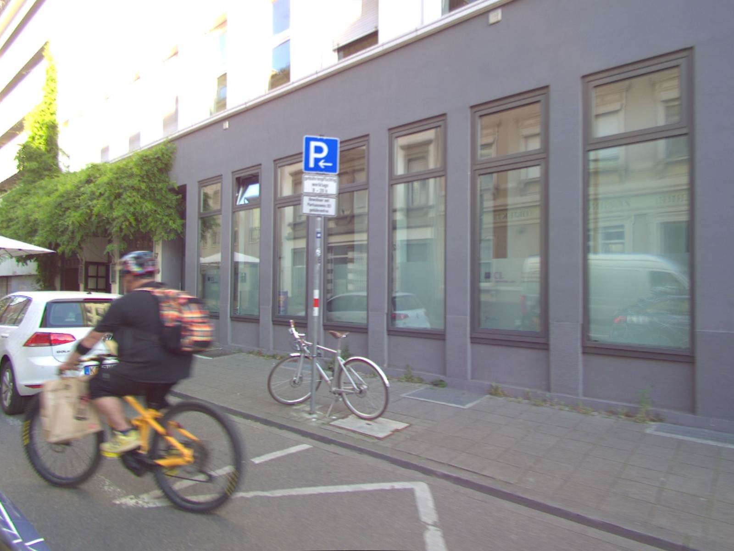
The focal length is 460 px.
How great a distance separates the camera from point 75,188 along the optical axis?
42.7ft

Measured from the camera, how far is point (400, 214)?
756 centimetres

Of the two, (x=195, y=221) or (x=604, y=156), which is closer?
(x=604, y=156)

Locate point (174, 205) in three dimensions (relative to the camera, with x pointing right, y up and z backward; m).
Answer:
(-5.00, 1.77, -11.79)

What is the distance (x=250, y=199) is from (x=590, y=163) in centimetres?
746

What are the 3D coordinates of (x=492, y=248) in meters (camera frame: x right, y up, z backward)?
(1.84, 0.38, -6.76)

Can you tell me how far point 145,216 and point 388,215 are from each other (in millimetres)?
7150

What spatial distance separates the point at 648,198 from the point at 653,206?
0.36 feet

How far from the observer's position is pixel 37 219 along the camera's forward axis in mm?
12535

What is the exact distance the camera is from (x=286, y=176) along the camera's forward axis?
9.39m

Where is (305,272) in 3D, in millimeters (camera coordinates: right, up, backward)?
(-1122, 59, -8393)

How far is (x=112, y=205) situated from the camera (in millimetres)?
11363

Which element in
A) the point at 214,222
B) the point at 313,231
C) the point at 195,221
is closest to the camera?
the point at 313,231

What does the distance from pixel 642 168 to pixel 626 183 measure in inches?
9.7

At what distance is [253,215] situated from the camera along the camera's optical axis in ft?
34.9

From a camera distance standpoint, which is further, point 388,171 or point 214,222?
point 214,222

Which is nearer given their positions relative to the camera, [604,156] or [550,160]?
[604,156]

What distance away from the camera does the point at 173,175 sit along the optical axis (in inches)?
461

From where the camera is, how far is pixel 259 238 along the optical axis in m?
9.23

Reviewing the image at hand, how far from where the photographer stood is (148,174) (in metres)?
11.6

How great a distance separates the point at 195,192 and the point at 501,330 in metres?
8.10

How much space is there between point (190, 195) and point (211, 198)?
5.37 feet

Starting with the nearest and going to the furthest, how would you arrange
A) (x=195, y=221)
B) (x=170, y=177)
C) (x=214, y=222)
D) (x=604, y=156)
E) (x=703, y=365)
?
(x=703, y=365) → (x=604, y=156) → (x=195, y=221) → (x=170, y=177) → (x=214, y=222)
